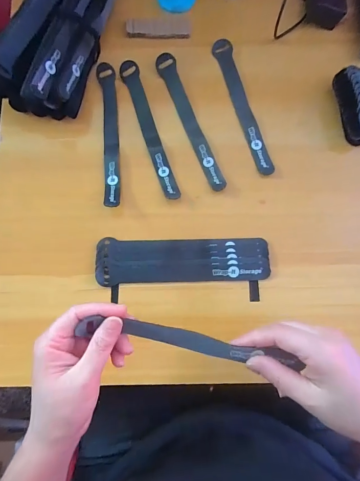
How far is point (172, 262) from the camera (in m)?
0.340
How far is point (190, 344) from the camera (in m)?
0.243
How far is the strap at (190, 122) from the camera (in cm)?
37.4
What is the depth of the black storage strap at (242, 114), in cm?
38.3
